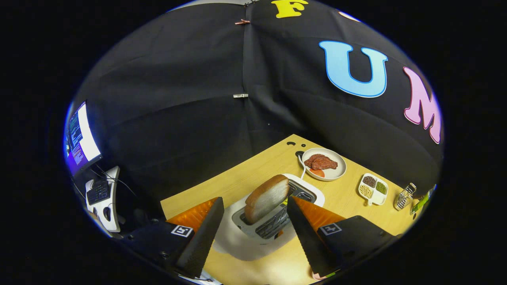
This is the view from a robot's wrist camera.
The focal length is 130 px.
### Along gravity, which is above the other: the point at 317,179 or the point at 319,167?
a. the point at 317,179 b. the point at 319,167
b

